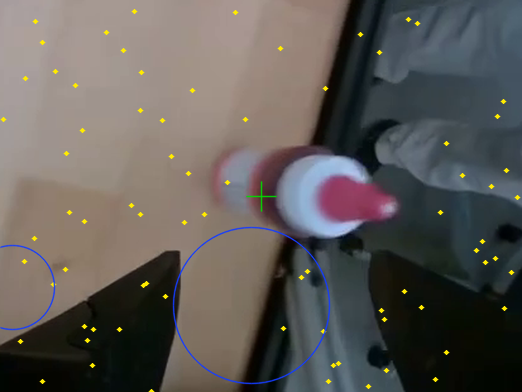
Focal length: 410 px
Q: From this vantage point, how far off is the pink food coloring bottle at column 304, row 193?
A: 14.1 centimeters.
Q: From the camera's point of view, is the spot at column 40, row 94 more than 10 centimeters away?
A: yes
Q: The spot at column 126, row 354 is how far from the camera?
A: I'd say 6.5 centimeters.
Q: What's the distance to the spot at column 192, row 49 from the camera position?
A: Its depth is about 21.2 centimeters.
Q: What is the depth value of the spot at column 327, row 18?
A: Looks like 24.2 centimeters.
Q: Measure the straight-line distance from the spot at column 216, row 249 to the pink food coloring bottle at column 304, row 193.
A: Straight line: 10.1 centimeters.
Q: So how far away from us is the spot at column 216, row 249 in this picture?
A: About 22.9 centimeters from the camera.
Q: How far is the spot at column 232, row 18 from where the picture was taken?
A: The depth is 21.9 centimeters.
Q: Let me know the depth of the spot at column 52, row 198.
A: Roughly 19.2 centimeters.
